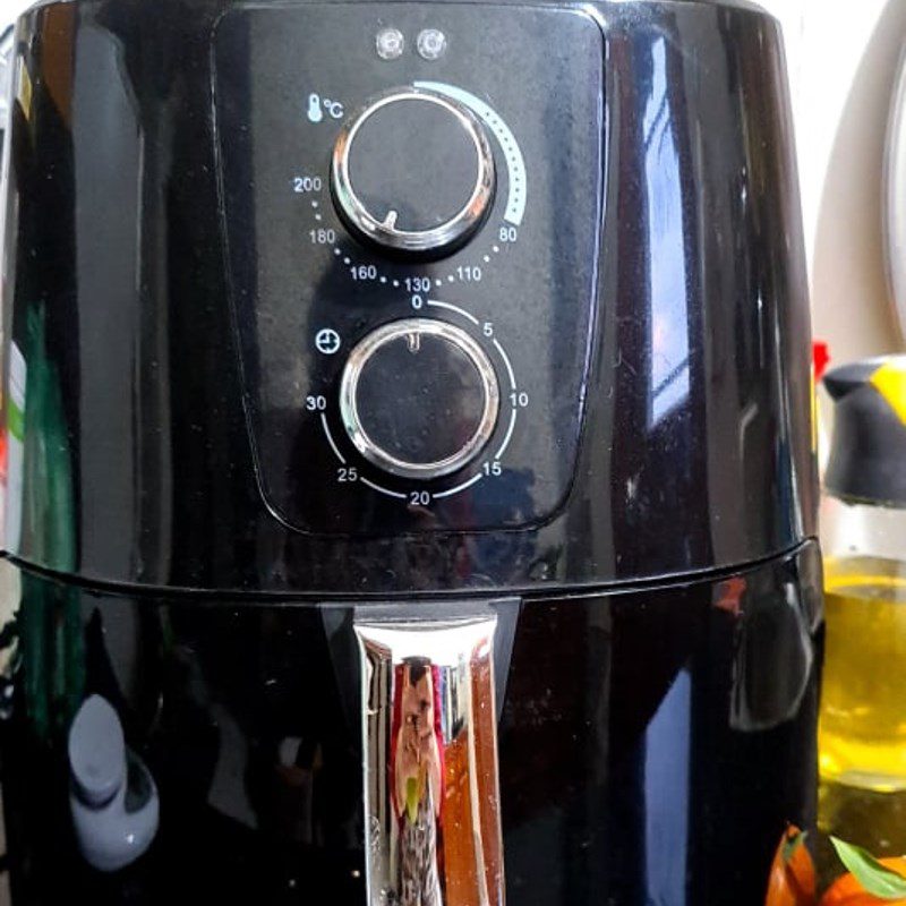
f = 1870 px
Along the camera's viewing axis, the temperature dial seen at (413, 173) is 57.0 cm out.
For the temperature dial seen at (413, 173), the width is 5.0 cm.
